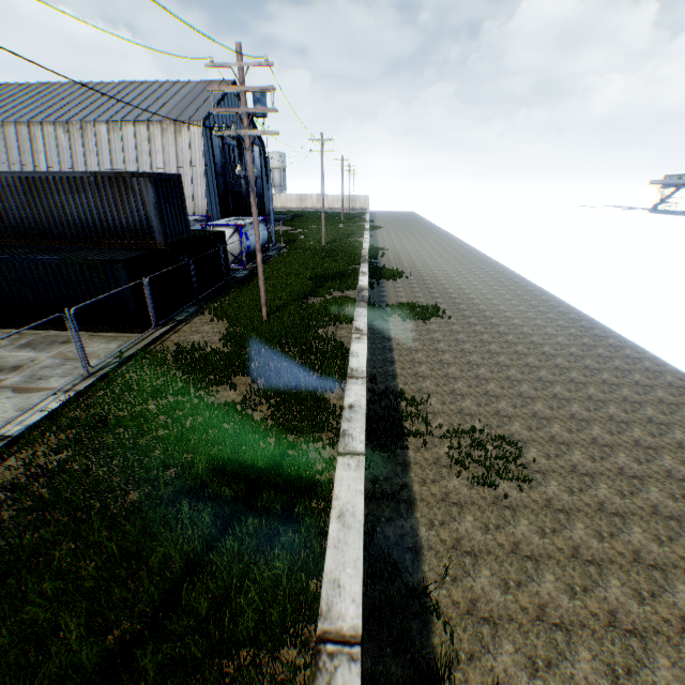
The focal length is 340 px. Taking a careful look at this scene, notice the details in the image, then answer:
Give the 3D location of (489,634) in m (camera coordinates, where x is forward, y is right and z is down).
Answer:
(4.83, 2.07, 4.11)

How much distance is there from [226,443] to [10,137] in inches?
1959

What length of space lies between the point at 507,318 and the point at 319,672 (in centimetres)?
1708

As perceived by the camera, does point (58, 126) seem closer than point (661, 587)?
No

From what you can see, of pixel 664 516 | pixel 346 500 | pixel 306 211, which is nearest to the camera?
pixel 346 500

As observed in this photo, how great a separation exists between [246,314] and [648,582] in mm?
14531

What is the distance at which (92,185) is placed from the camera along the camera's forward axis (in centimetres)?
1416

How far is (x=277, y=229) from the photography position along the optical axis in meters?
48.2

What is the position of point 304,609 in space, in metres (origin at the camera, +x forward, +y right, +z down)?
(4.87, -0.54, 3.79)

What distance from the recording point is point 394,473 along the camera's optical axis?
24.6 feet

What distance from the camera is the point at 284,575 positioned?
5.01 metres

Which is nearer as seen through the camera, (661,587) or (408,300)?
(661,587)

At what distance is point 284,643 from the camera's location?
4.62 metres

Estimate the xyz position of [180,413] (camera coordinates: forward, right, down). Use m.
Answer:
(9.42, -4.46, 1.96)

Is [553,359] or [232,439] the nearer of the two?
[232,439]

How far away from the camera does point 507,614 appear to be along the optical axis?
16.6 feet

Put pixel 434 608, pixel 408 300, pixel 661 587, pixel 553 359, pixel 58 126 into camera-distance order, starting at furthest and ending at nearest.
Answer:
1. pixel 58 126
2. pixel 408 300
3. pixel 553 359
4. pixel 661 587
5. pixel 434 608

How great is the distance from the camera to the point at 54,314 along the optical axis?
548 inches

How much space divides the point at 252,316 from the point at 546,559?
1330cm

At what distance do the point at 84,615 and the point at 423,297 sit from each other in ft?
59.1

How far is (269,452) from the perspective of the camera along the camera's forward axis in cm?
764

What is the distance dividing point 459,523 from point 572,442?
4.14 m

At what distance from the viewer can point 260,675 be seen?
399 centimetres
